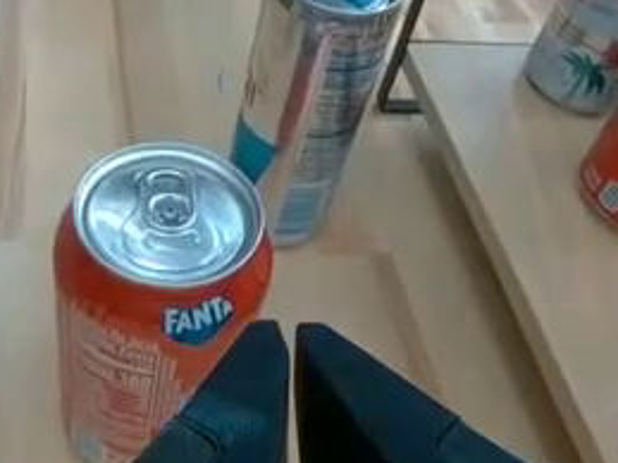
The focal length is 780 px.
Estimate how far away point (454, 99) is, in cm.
40.1
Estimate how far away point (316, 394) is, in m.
0.088
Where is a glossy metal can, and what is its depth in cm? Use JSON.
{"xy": [165, 249], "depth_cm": 21.1}
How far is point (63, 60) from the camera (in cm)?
44.5
